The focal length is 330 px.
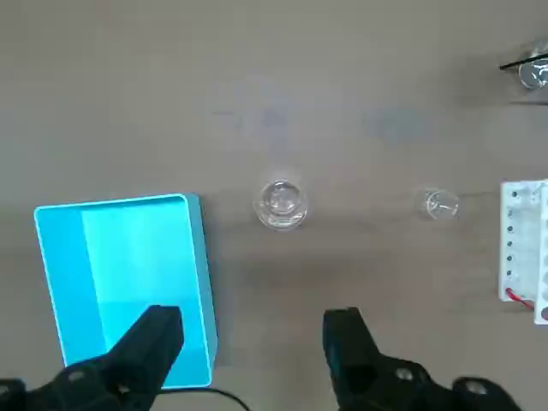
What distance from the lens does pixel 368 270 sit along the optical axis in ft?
1.99

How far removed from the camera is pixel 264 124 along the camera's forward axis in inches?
22.51

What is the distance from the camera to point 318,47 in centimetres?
55.0

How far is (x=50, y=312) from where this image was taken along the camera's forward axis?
25.05 inches

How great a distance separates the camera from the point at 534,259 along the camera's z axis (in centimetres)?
55.1

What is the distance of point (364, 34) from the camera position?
54.5 centimetres

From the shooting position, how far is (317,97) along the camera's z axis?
56.3 cm

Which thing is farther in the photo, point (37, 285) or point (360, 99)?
point (37, 285)

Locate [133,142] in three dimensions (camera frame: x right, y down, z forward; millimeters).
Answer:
(-253, -117, 581)

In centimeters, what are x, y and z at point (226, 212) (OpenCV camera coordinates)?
(-9.0, 0.7, 59.7)

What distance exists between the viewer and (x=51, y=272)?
528 mm

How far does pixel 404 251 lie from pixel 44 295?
0.69 metres

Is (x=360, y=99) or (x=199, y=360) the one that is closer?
(x=360, y=99)

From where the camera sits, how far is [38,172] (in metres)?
0.59

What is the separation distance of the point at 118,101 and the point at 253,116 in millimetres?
237

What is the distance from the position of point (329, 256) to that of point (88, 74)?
52.8 centimetres

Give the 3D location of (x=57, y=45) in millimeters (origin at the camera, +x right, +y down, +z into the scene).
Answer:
(-372, -278, 559)

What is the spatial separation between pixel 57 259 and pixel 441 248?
663mm

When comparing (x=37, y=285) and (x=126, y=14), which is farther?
(x=37, y=285)

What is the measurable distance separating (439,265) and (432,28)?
1.336 feet

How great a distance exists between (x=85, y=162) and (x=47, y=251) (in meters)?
0.17
